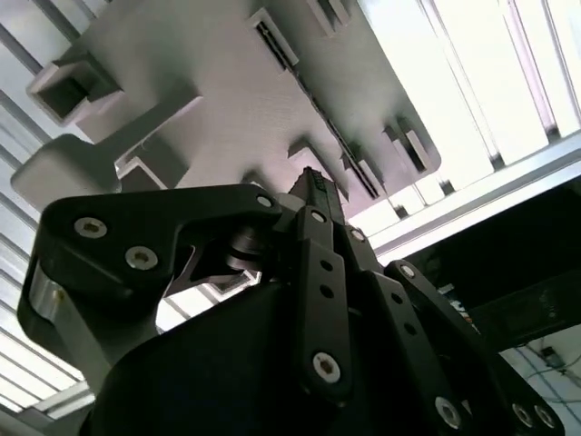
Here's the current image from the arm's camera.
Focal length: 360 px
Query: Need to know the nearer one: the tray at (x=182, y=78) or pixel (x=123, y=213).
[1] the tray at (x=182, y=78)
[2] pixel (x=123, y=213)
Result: 2
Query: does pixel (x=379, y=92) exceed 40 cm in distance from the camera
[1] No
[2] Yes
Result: 1
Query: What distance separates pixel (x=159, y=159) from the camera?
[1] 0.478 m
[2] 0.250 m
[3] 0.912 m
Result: 2
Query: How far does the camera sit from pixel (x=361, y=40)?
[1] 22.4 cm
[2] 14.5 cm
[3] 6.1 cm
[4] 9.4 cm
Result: 1
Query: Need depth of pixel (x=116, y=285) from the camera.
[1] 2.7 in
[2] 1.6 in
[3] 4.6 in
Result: 1
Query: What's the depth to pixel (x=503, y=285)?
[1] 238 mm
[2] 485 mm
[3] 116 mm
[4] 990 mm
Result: 4
